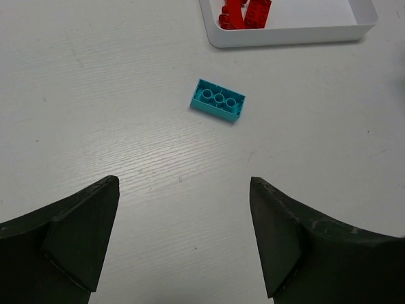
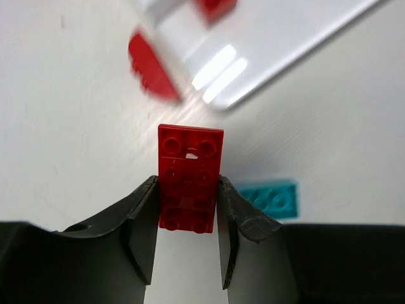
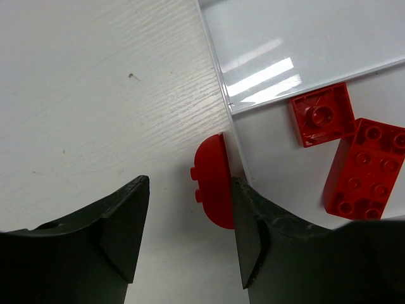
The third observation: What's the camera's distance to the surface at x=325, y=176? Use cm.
Approx. 17.6 cm
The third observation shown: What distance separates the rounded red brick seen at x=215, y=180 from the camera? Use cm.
Approx. 15.8 cm
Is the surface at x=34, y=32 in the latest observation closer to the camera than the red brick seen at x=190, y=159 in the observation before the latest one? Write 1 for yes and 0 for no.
0
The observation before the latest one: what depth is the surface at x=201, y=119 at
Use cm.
Approx. 23.8 cm
